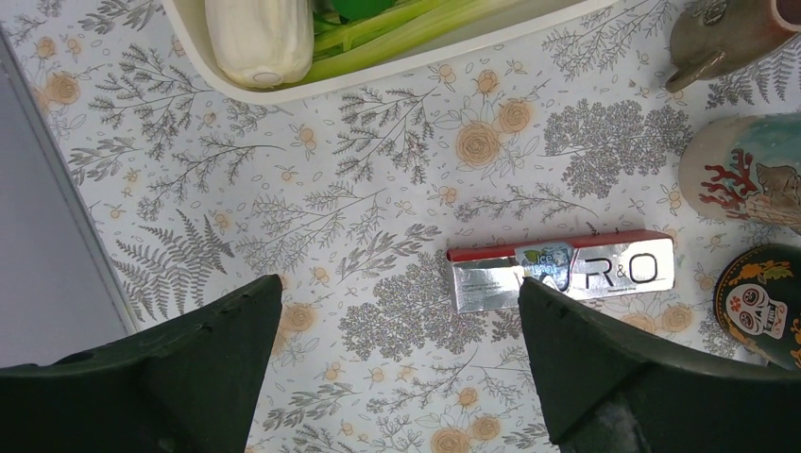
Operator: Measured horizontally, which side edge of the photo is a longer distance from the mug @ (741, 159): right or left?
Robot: left
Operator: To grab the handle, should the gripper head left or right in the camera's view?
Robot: right
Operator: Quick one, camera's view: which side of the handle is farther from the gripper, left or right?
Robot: right
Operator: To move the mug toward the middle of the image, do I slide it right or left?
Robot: left
